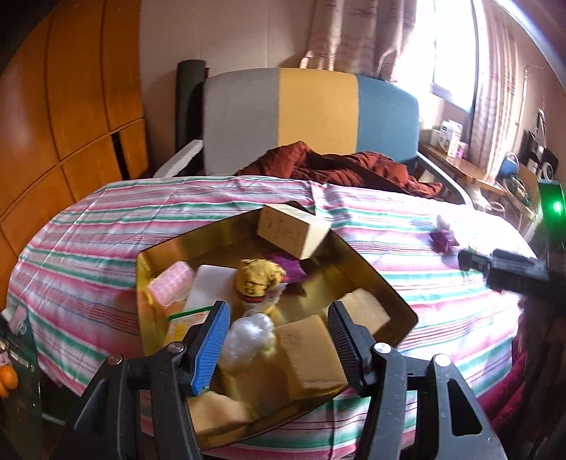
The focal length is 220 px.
more distant: the spot at (334, 430) or the spot at (250, 240) ... The spot at (250, 240)
the spot at (120, 304)–the spot at (310, 246) distance ... 302 millimetres
range delta the spot at (107, 277) minus the spot at (422, 358) ... 97 millimetres
